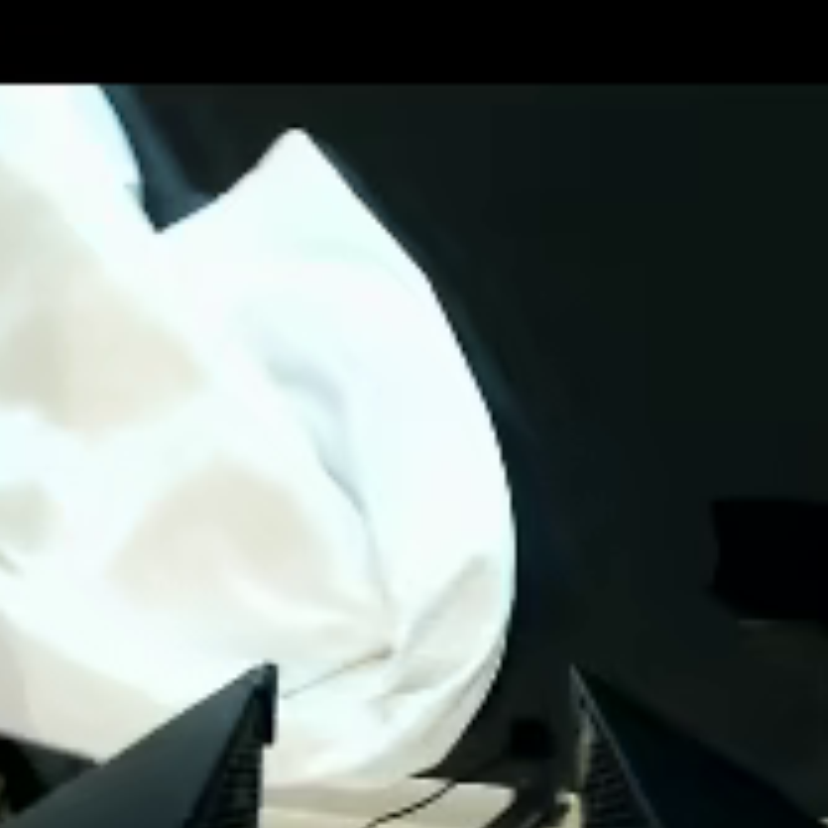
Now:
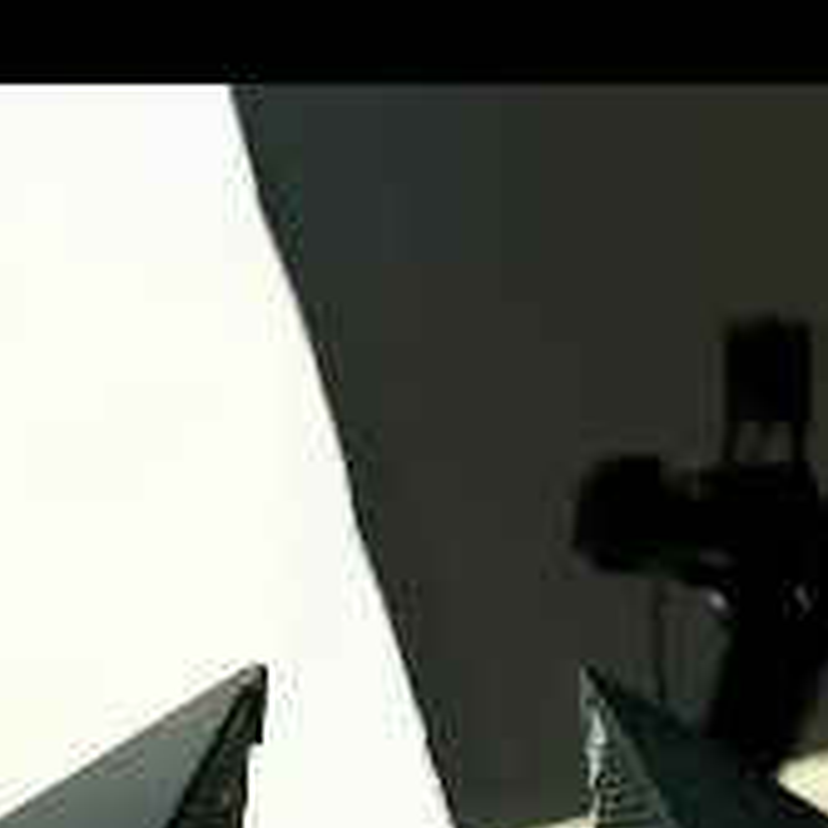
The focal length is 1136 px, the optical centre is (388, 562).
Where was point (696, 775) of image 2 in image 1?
on the gripper
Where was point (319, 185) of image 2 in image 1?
out of view
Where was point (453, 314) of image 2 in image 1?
out of view
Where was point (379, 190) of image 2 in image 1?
out of view
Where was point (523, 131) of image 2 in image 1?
out of view
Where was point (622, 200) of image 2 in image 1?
out of view
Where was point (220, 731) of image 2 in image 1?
on the gripper
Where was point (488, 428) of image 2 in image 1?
out of view
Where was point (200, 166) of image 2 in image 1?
out of view
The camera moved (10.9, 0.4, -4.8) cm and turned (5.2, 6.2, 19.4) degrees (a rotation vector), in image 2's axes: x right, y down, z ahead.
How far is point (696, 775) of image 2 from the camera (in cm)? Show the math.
In image 1: it moves with the camera, so can't triangulate
Estimated depth ~ 12.8 cm
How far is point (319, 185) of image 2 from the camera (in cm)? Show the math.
In image 1: out of view, so can't triangulate
Estimated depth ~ 33.5 cm
